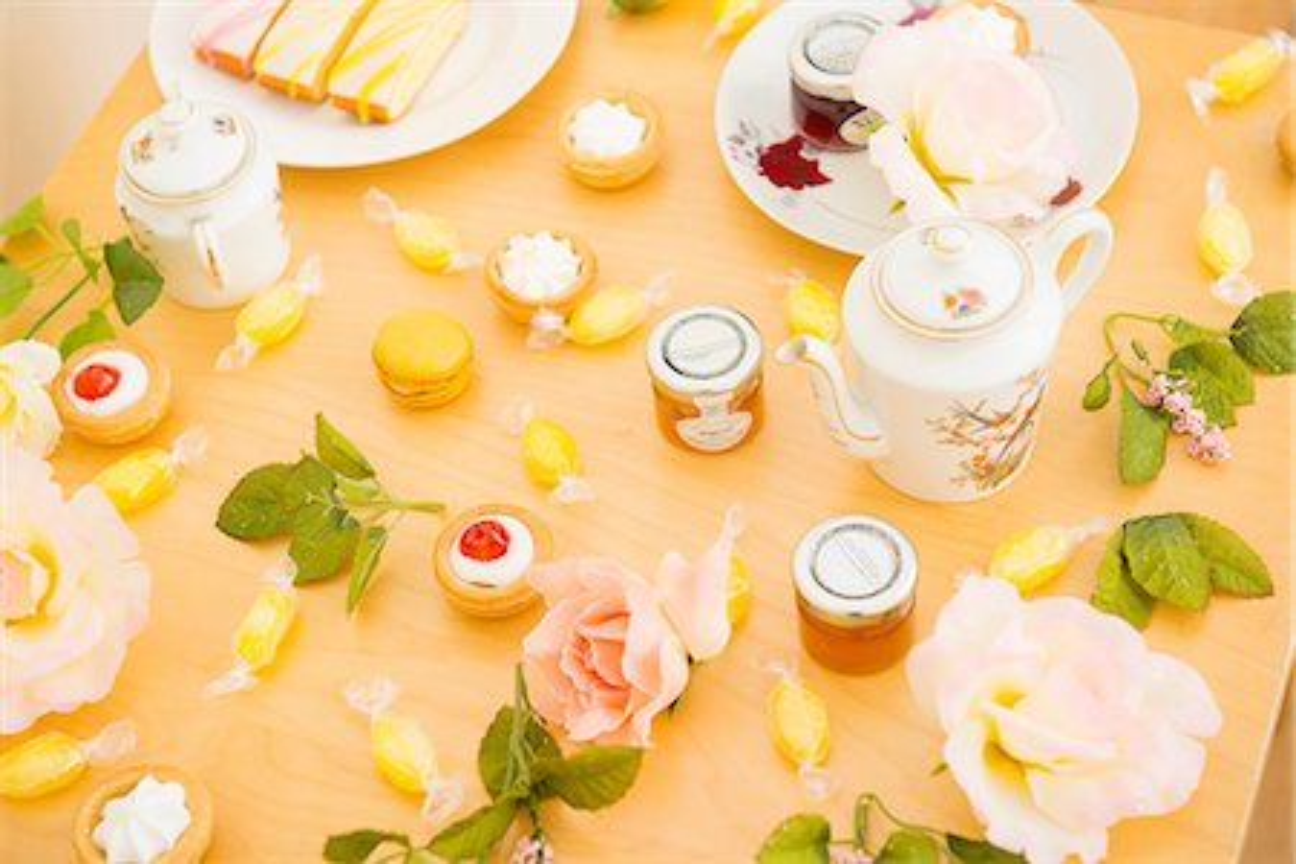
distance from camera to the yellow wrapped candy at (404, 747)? Roughly 101.5 cm from the viewpoint.
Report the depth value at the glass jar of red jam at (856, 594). 98.8 cm or so.
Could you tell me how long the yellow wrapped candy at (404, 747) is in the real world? Somewhere around 5.7 cm.
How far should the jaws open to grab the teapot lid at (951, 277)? Around 5.5 cm across.
